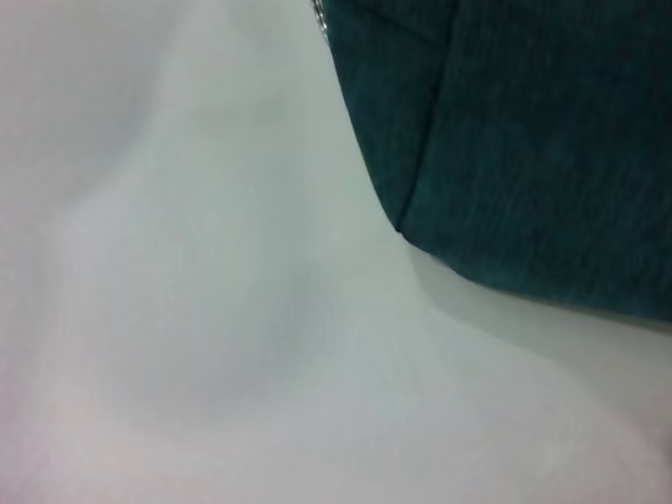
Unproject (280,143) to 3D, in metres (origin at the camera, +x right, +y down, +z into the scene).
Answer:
(-0.019, -0.036, 0.292)

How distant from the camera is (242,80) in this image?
0.301 meters

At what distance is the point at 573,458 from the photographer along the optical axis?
245 millimetres

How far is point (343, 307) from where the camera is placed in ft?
0.885

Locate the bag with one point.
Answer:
(558, 95)

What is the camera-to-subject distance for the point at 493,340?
260 mm

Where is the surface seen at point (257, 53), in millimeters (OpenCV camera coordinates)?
(-28, -70, 304)

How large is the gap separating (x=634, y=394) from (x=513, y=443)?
38 mm

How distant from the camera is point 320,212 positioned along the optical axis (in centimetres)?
28.2

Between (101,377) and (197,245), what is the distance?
5.0 cm

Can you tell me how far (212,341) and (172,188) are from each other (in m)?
0.055

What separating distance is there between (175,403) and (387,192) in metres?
0.090

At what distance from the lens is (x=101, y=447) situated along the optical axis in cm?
26.4

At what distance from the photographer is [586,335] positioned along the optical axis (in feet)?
0.842

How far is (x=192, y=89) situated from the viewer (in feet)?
0.992

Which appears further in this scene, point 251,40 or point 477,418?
point 251,40
